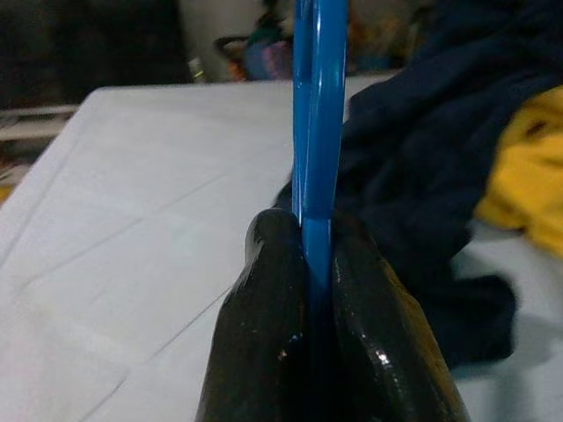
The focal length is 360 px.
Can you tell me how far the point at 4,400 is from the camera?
158 millimetres

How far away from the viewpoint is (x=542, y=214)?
22.8 centimetres

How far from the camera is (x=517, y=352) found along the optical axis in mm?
181

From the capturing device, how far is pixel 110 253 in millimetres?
249

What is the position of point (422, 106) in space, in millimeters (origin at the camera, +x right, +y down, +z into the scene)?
(100, -77, 260)

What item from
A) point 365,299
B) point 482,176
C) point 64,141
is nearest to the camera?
point 365,299

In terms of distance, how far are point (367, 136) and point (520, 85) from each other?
10.9 cm

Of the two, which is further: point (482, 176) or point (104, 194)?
point (104, 194)

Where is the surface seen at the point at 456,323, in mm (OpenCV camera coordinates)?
(74, 48, 154)

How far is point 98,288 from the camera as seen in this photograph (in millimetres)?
219

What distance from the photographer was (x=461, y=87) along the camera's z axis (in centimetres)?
25.8

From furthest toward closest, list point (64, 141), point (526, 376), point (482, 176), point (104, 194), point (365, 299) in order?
1. point (64, 141)
2. point (104, 194)
3. point (482, 176)
4. point (526, 376)
5. point (365, 299)

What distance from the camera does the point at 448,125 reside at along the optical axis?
0.249m

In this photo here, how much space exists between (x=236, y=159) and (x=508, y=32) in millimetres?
269

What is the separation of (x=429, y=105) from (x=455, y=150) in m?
0.041

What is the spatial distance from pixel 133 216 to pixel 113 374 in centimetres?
14.9

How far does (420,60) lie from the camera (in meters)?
0.294

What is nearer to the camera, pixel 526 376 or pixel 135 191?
pixel 526 376

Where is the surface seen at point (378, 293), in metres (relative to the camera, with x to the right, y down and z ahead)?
(0.016, 0.014, 0.062)

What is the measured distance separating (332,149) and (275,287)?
3.0cm

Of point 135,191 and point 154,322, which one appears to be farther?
point 135,191

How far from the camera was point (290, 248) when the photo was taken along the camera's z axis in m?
0.073

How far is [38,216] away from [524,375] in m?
0.348
